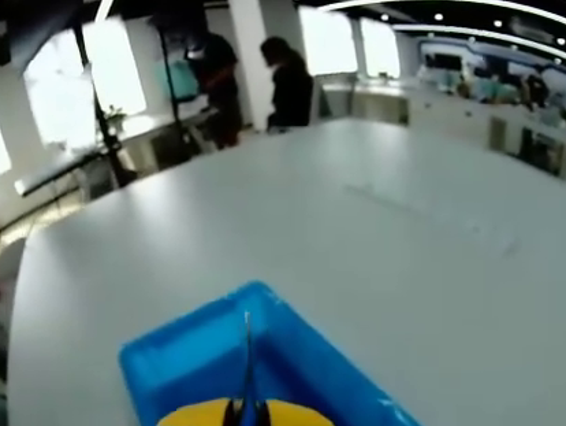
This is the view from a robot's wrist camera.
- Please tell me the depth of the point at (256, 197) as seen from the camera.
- 501 mm.
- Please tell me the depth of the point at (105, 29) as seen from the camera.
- 2882 mm.
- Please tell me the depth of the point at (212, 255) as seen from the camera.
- 356 mm.
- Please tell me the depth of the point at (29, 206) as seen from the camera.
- 2839 mm.
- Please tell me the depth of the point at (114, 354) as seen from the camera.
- 218 mm.
